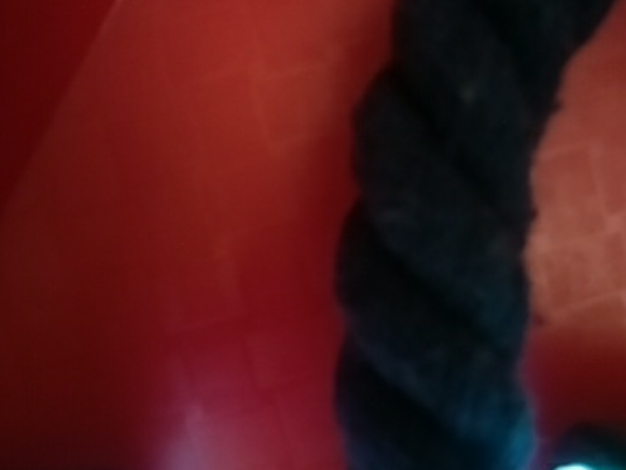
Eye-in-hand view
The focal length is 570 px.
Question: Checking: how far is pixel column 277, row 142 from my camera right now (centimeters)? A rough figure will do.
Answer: The depth is 6 centimeters.

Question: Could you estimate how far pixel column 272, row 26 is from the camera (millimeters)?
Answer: 55 millimeters from the camera.

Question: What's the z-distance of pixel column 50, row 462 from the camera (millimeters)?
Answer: Around 57 millimeters.

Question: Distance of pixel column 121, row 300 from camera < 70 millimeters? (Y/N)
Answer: Y.

